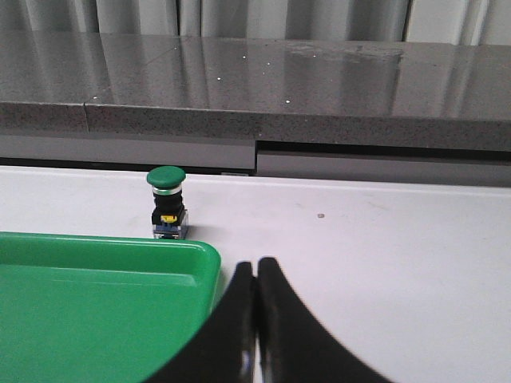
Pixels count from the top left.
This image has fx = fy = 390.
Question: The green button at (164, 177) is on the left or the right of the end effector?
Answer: The green button at (164, 177)? left.

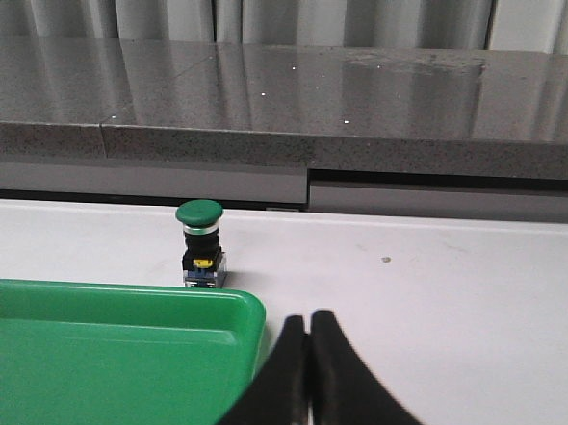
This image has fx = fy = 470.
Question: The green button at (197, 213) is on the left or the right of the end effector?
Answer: The green button at (197, 213)? left.

